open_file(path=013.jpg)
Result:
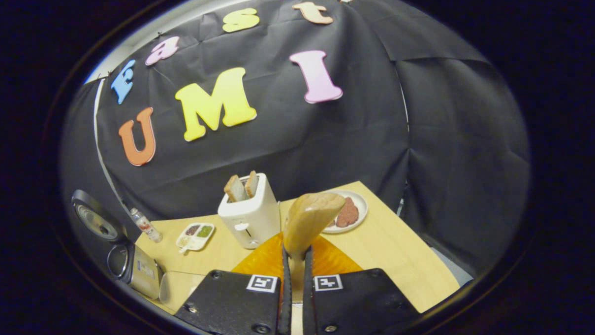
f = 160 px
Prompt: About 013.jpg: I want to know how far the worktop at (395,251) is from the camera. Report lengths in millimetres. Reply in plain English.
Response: Measured from the camera, the worktop at (395,251) is 270 mm away.

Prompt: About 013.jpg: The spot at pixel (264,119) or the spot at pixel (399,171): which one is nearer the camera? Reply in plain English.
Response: Checking the spot at pixel (264,119) against the spot at pixel (399,171), the one with less depth is the spot at pixel (264,119).

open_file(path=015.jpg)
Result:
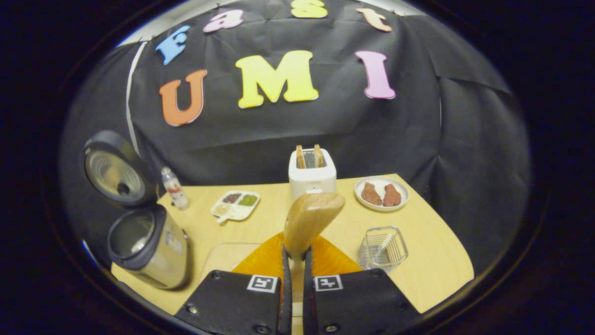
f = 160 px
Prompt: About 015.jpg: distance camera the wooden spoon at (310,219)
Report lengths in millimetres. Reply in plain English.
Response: The distance between the lens and the wooden spoon at (310,219) is 86 mm.

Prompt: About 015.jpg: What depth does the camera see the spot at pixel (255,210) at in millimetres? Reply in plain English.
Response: The distance between the lens and the spot at pixel (255,210) is 499 mm.

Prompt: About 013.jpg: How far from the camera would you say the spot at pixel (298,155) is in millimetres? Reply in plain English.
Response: Relative to the camera, the spot at pixel (298,155) sits at a depth of 675 mm.

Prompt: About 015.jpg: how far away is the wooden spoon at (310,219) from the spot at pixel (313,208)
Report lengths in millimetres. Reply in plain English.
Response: The wooden spoon at (310,219) lies at a distance from the spot at pixel (313,208) of about 9 mm.

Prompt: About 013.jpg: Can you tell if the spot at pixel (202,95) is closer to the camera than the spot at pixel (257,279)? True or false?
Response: false

